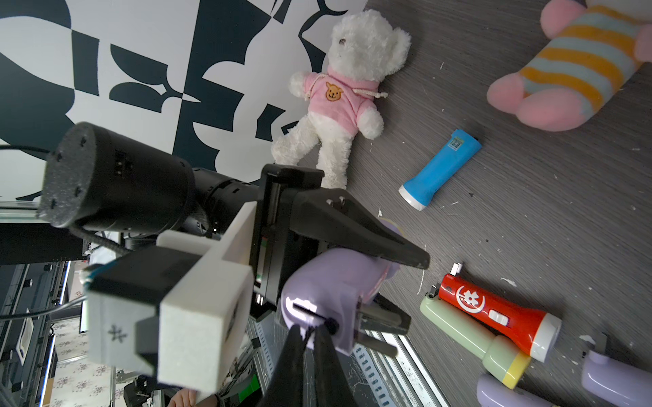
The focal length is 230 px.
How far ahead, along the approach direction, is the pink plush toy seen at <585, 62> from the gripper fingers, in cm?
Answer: Still 17.6 cm.
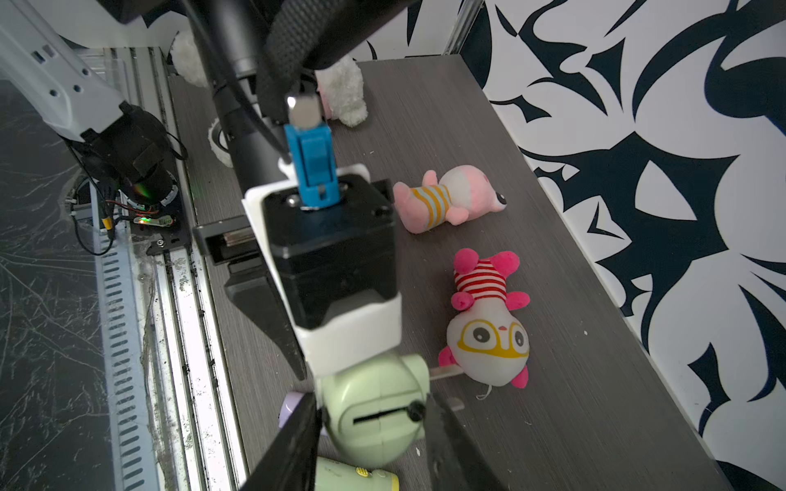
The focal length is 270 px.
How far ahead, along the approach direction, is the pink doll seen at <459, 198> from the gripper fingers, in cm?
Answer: Still 39.7 cm.
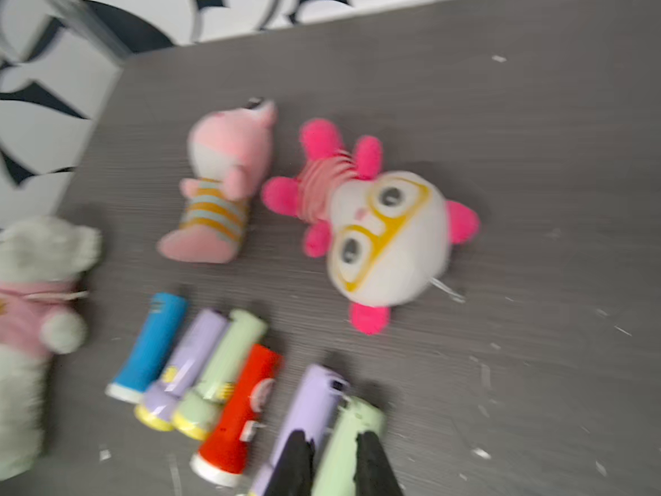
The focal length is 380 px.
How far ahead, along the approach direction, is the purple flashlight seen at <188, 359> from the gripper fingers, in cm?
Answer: Still 23.3 cm.
